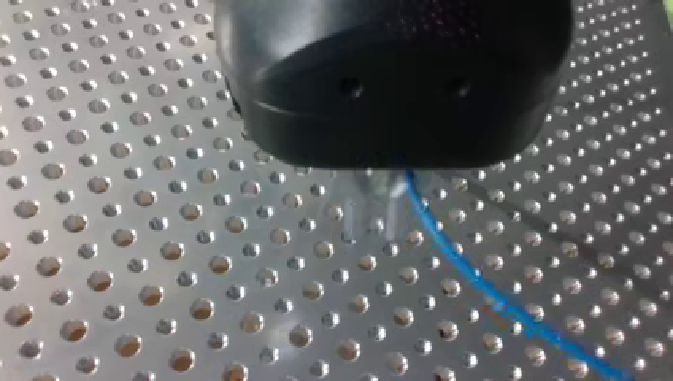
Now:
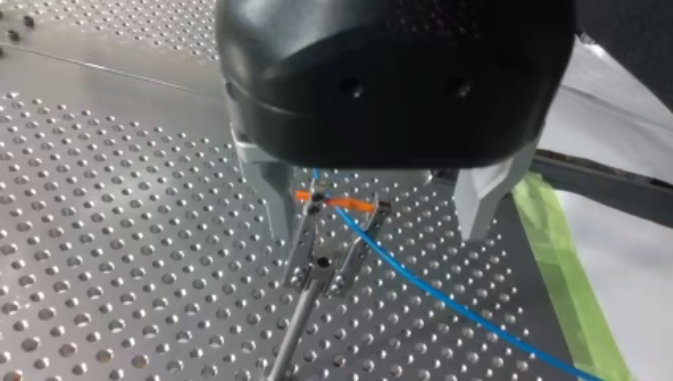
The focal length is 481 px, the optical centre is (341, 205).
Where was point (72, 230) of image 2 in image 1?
out of view
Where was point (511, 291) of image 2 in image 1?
[649, 92]
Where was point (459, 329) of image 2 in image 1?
[579, 116]
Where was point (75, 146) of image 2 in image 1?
out of view
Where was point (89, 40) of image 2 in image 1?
out of view
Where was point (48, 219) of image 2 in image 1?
out of view
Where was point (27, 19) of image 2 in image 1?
out of view
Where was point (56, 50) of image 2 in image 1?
out of view
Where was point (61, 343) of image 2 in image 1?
[128, 46]
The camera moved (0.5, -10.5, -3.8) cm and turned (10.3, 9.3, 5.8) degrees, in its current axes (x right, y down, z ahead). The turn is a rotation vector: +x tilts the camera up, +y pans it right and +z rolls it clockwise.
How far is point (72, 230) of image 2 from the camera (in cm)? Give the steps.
Match in image 1: out of view, so can't triangulate
Depth: about 33.2 cm
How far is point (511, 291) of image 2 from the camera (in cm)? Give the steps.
Match in image 1: (649, 92)
Lens distortion: small
With the camera's turn undone = (649, 92) rotated by (-10.3, -9.3, -5.8) degrees = (535, 163)
Parallax in y = 163 - 291 = -128 px
Pixels from centre = 163 - 205 = -42 px
Depth = (focal length * move down - pixels from centre * move ahead) / parallax = (481 * (-10.5) - (-42) * (-3.8)) / (-128) = (-5050.5 - 159.6) / (-128) = -5210.1 / (-128) = 40.7 cm
